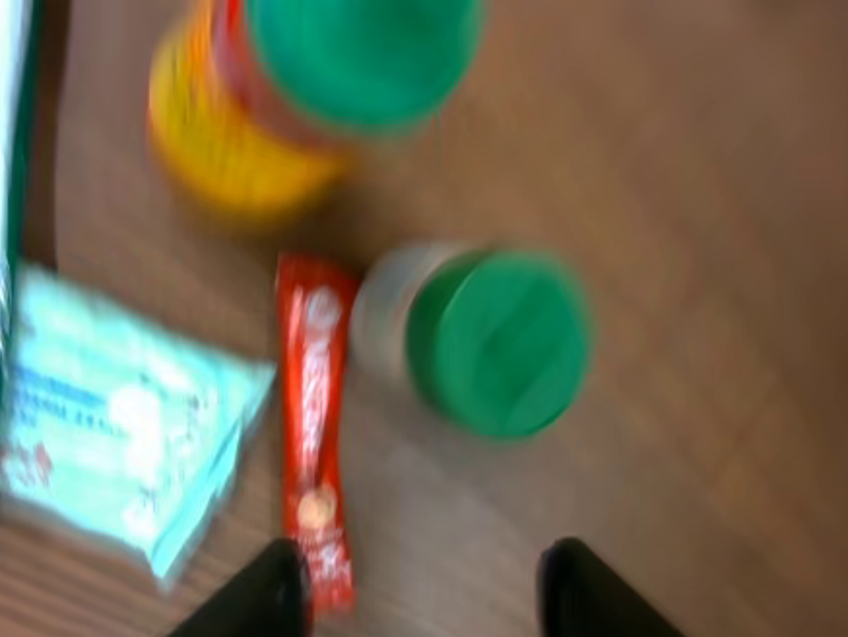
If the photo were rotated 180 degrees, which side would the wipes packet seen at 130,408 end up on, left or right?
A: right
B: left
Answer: A
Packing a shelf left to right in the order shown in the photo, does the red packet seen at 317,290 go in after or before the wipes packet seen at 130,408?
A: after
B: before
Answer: A
